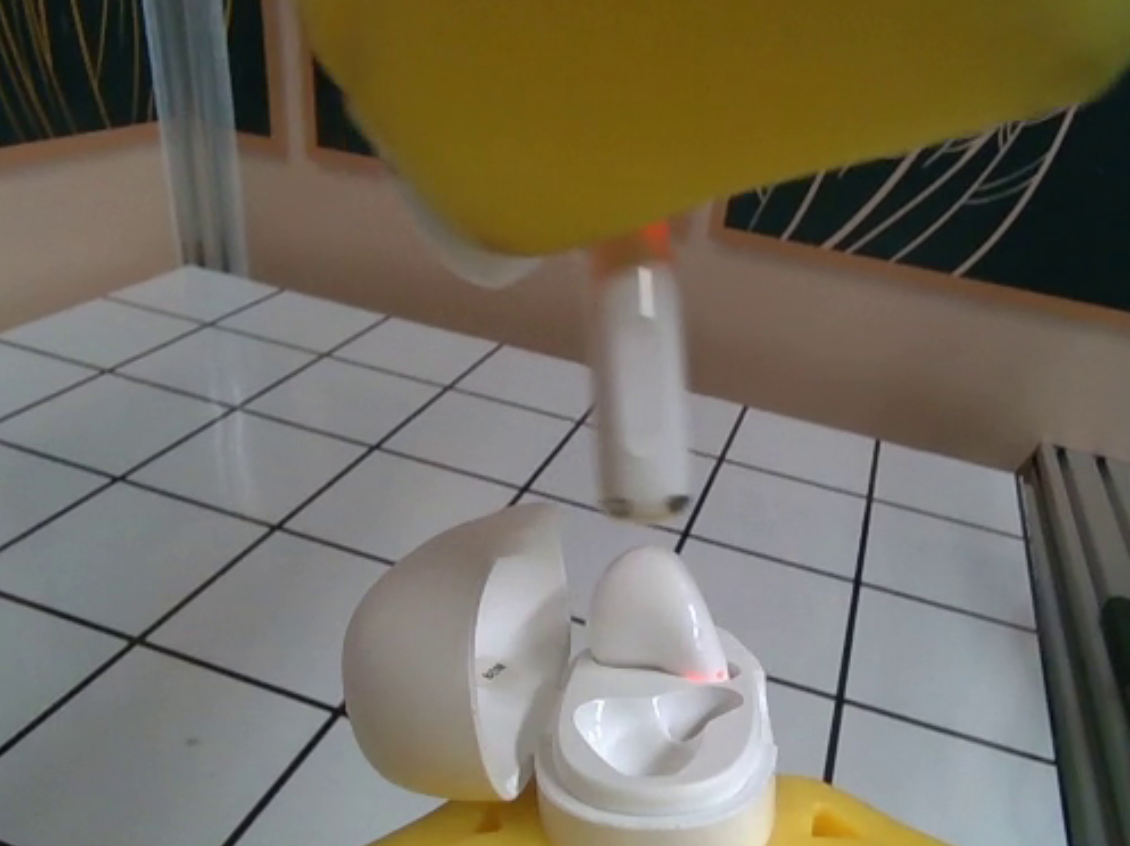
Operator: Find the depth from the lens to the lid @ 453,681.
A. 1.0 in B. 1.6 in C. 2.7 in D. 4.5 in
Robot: C
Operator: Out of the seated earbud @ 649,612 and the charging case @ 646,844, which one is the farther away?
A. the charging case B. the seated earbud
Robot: B
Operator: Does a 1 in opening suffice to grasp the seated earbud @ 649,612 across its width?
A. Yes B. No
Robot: A
